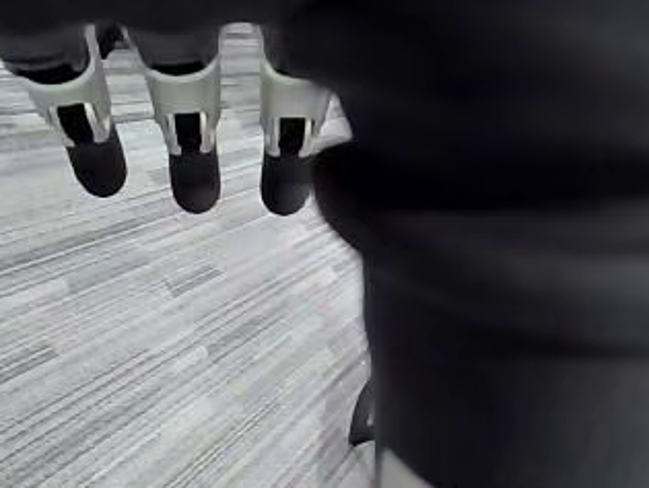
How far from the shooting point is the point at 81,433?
63.5cm

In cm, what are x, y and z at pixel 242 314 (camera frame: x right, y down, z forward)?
(-12.6, 10.7, 93.7)

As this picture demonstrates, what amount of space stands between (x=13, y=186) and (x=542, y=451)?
31.80 inches

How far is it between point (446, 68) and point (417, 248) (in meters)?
0.016

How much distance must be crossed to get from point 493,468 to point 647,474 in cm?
1.4

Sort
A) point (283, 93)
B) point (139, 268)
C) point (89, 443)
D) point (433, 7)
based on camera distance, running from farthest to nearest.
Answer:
point (139, 268)
point (89, 443)
point (283, 93)
point (433, 7)

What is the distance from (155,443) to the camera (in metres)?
0.704

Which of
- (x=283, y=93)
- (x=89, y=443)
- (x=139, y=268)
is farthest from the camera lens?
(x=139, y=268)

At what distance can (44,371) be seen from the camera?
642 millimetres

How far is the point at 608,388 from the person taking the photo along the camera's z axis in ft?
0.205

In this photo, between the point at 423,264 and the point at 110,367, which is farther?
the point at 110,367

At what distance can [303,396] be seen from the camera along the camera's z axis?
94.7cm

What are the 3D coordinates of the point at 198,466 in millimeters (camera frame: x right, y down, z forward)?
(-153, 274, 733)

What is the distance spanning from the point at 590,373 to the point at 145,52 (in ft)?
0.340

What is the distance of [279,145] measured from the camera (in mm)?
160

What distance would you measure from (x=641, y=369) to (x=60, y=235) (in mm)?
795

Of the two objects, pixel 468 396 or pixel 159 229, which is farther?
pixel 159 229

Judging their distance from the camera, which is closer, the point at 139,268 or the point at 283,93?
the point at 283,93

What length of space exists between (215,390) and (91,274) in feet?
0.746

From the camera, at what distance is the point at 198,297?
0.889 metres

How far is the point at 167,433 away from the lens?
2.378 feet

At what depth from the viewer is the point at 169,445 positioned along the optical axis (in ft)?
2.355

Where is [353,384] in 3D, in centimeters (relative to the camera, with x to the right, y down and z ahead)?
(4.6, 23.6, 105.5)
